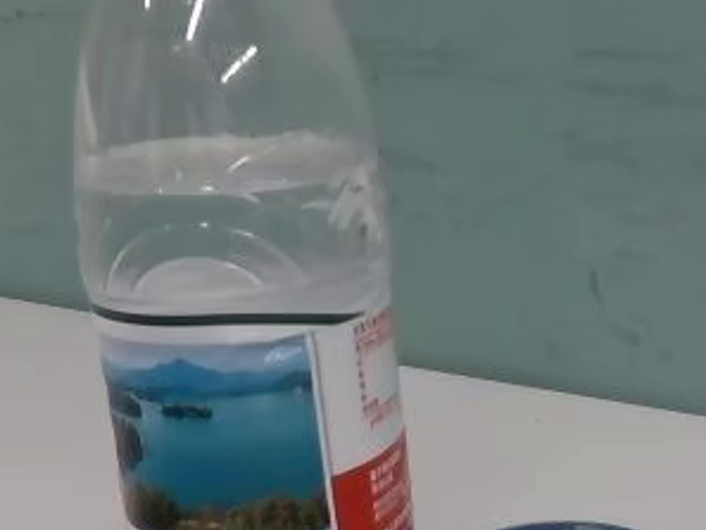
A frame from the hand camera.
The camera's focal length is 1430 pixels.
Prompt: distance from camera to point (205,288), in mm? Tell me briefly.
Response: 273 mm from the camera.

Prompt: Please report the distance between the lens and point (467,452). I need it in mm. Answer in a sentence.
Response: It's roughly 550 mm from the lens.

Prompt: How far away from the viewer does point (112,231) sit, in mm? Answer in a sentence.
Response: The camera is 279 mm from point (112,231).

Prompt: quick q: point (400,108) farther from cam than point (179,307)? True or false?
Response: True

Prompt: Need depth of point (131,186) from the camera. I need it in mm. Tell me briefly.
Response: 274 mm, roughly.

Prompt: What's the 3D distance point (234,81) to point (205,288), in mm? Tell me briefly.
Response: About 40 mm apart.

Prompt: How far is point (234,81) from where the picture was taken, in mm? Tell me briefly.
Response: Approximately 276 mm.

